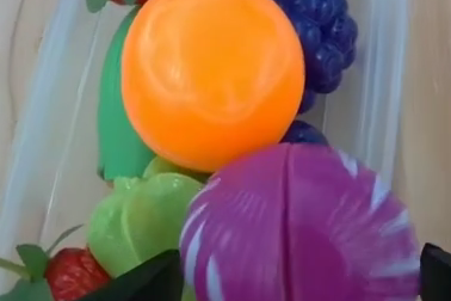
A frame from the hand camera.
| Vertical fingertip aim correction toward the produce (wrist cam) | up |
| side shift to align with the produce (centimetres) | left by 2.2 |
